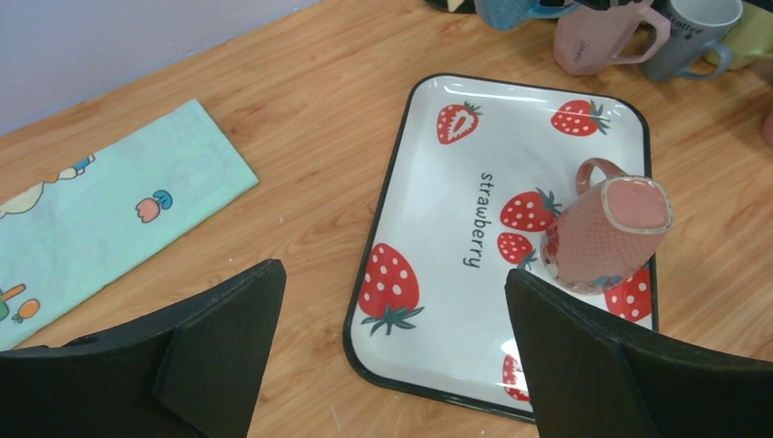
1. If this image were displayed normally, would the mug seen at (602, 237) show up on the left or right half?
Right
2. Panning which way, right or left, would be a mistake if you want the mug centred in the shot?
Left
